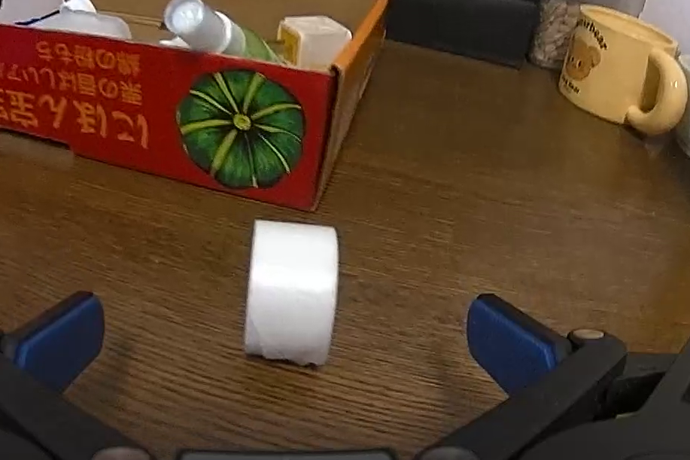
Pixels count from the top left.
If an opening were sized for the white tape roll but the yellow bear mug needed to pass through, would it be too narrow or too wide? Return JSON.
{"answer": "too narrow"}
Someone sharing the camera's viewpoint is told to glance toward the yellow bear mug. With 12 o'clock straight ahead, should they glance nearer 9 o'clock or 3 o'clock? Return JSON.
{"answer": "3 o'clock"}
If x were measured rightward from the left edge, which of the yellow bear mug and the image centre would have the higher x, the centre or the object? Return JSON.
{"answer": "the object"}
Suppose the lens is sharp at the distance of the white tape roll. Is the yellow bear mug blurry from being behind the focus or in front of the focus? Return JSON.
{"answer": "behind the focus"}
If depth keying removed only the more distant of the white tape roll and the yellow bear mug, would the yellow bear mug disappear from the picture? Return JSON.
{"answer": "yes"}
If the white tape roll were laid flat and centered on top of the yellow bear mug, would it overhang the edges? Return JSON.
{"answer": "no"}
